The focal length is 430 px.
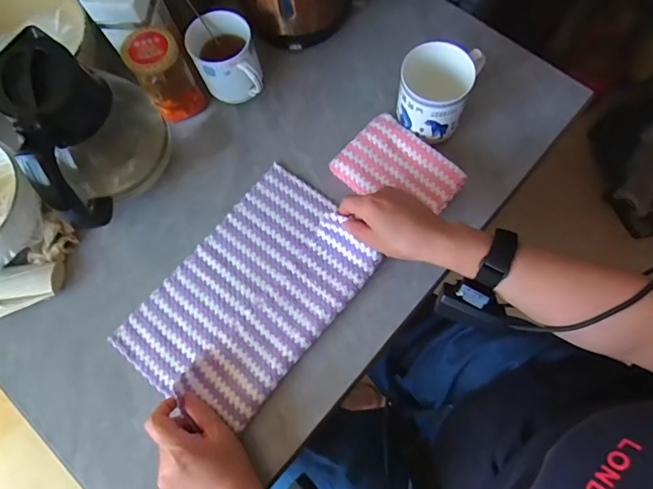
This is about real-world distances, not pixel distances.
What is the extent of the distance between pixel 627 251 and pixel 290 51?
40.66 inches

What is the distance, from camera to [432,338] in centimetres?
54.6

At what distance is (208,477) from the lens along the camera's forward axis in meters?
0.408

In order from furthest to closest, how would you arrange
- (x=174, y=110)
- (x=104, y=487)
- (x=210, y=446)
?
(x=174, y=110) → (x=104, y=487) → (x=210, y=446)

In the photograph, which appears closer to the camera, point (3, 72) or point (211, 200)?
point (3, 72)

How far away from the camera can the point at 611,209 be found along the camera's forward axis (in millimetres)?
1070

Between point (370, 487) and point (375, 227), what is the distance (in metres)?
0.321

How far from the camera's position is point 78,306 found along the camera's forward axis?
20.68 inches

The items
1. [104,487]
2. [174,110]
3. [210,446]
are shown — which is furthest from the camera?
[174,110]

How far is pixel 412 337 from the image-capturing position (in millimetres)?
555

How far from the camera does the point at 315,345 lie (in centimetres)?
49.3

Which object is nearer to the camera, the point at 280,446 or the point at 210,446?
the point at 210,446

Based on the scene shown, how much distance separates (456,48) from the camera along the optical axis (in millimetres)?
470

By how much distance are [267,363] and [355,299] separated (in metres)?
0.124

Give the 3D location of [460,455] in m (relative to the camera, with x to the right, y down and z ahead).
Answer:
(0.139, 0.217, 0.430)

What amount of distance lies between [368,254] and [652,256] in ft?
3.267

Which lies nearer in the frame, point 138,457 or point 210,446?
point 210,446

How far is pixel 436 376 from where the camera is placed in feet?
1.792

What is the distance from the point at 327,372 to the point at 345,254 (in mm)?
138

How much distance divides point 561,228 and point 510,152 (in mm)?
742

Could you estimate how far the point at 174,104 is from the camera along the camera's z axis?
56.1 cm

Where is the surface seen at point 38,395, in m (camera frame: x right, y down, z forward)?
(-0.325, 0.172, 0.501)

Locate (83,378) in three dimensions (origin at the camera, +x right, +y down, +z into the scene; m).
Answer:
(-0.277, 0.154, 0.505)
